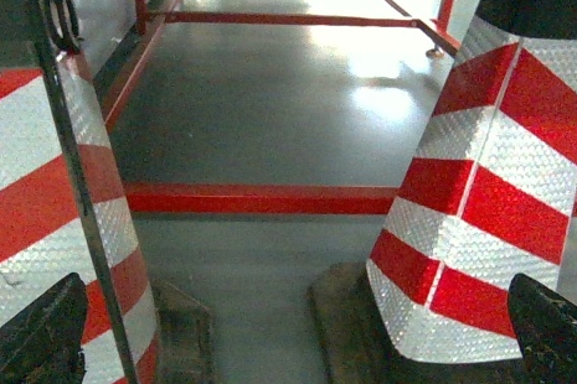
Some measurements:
The striped cone at (13, 238) is positioned to the gripper's left.
